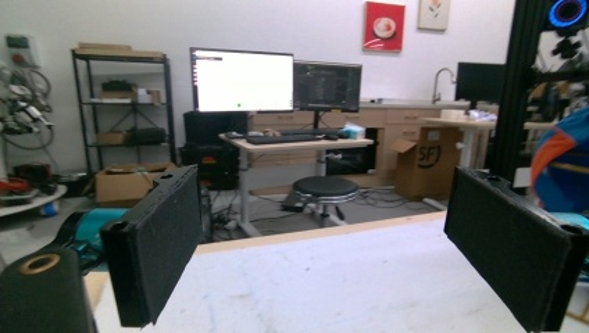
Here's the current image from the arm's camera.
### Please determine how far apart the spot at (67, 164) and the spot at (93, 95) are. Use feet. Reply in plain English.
The distance separating the spot at (67, 164) and the spot at (93, 95) is roughly 2.3 ft.

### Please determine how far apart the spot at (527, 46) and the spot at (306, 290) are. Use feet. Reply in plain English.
The actual distance between the spot at (527, 46) and the spot at (306, 290) is close to 4.6 ft.

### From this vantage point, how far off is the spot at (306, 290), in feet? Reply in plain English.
Seen from the camera, the spot at (306, 290) lies at a depth of 1.3 ft.

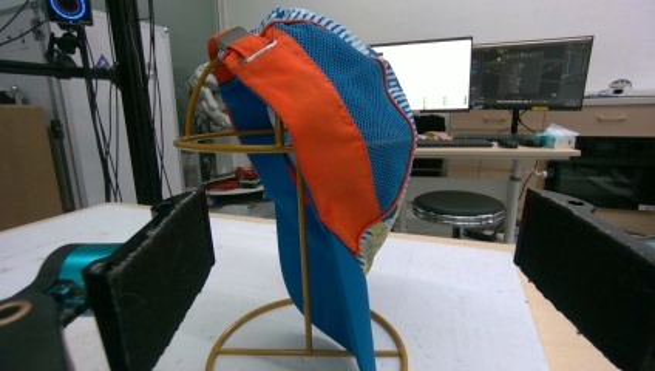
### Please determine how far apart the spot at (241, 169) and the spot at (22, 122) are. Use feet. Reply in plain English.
The distance separating the spot at (241, 169) and the spot at (22, 122) is roughly 5.8 ft.

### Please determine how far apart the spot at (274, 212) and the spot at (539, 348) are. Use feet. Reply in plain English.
The actual distance between the spot at (274, 212) and the spot at (539, 348) is close to 8.4 ft.

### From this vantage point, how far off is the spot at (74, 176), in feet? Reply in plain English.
Seen from the camera, the spot at (74, 176) lies at a depth of 5.5 ft.

